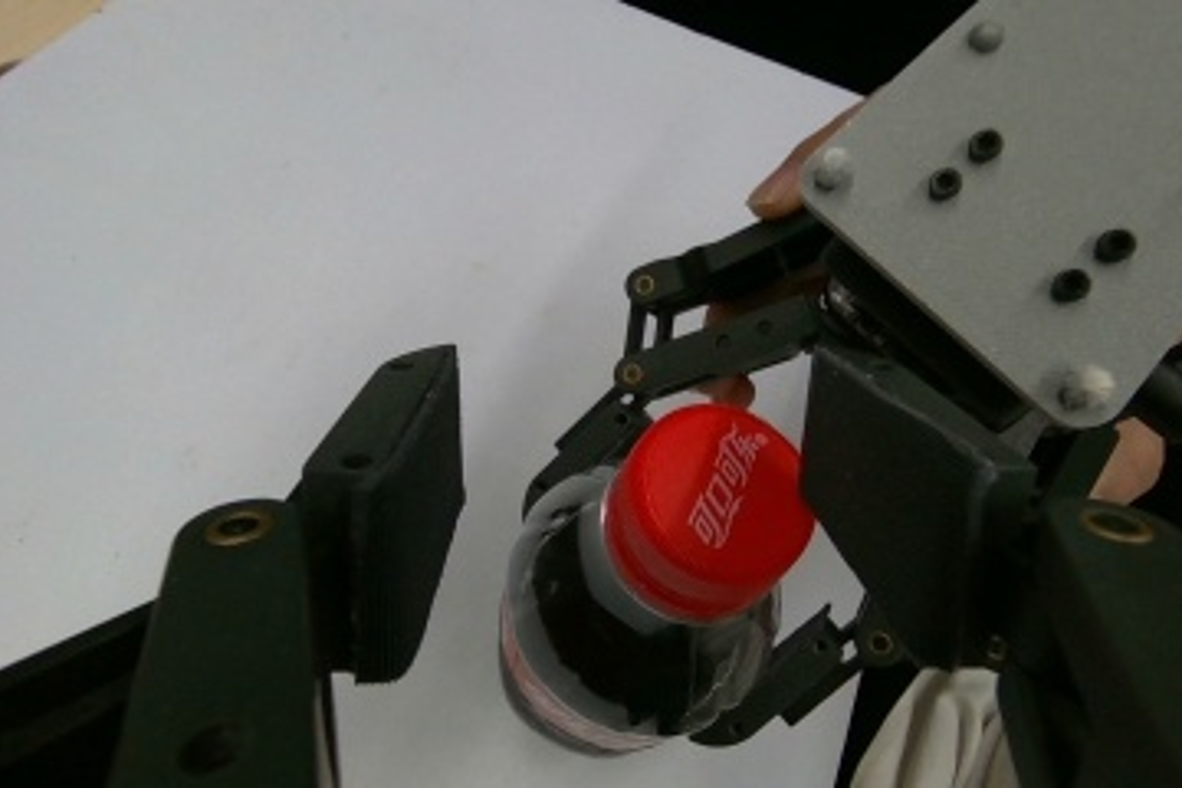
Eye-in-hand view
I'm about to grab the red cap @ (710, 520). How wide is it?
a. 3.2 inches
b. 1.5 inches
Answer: b. 1.5 inches
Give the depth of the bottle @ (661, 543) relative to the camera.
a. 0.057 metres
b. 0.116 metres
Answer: b. 0.116 metres
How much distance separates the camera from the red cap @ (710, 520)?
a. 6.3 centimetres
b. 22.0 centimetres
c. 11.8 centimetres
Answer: c. 11.8 centimetres
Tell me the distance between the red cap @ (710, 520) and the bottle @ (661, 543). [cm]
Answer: 0.9 centimetres
